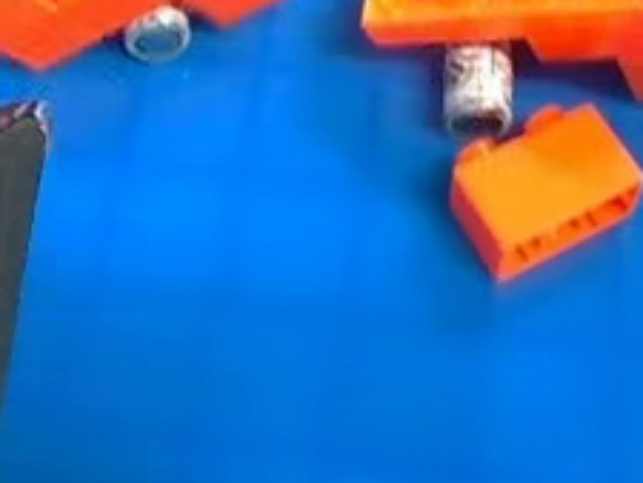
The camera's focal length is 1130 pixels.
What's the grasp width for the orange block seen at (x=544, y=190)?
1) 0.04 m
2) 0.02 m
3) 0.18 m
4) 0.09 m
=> 2) 0.02 m
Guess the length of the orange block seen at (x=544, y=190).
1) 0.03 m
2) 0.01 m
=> 1) 0.03 m
